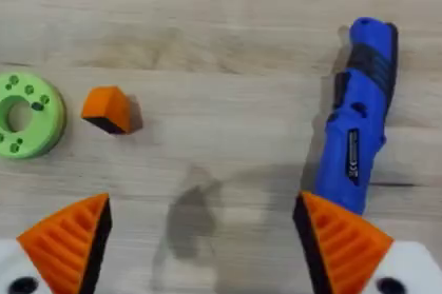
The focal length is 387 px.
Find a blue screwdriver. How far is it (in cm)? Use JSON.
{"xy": [362, 116], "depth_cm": 35.2}
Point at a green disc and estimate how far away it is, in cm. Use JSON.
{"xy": [19, 114], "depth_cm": 40.7}
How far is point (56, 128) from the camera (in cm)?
39.2
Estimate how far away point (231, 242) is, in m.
0.392
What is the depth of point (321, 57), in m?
0.393
